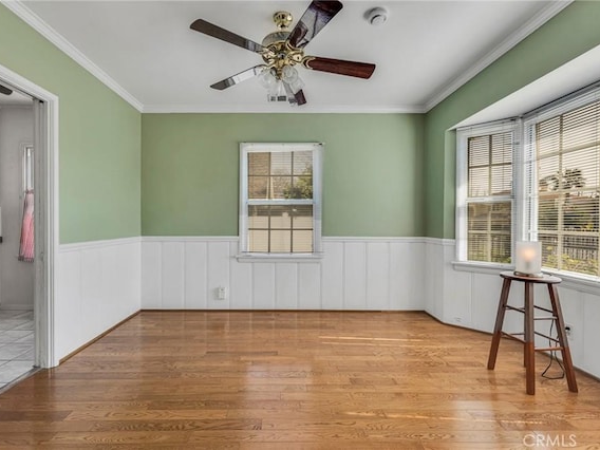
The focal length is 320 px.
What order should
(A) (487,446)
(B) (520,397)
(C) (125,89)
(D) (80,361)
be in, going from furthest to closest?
(C) (125,89) > (D) (80,361) > (B) (520,397) > (A) (487,446)

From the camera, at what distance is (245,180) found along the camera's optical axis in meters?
3.91

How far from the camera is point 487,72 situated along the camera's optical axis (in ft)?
9.25

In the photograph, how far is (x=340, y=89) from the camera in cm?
334

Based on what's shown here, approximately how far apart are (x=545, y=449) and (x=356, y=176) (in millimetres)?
2915

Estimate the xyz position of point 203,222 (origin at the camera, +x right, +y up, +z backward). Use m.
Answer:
(-1.21, 0.03, -3.90)

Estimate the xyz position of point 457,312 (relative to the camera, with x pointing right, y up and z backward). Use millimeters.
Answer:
(1688, -936, -3468)

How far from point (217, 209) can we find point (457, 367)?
2954mm

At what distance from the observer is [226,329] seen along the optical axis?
10.8ft

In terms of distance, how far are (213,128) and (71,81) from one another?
5.04 ft

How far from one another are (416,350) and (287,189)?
2.24 metres

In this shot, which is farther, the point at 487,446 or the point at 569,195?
the point at 569,195

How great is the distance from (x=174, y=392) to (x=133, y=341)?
1.12 m

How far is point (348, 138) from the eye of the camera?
392 cm

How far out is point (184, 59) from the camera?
2.69 metres

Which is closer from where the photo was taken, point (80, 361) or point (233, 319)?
point (80, 361)

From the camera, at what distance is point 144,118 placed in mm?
3842

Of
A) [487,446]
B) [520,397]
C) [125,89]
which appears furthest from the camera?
[125,89]

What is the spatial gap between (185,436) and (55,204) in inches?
77.3

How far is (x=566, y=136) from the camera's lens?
106 inches

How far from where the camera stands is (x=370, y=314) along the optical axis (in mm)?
3871

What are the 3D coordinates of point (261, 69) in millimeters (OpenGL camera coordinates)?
(-279, 1113, -2253)

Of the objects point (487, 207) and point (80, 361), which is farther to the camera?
point (487, 207)
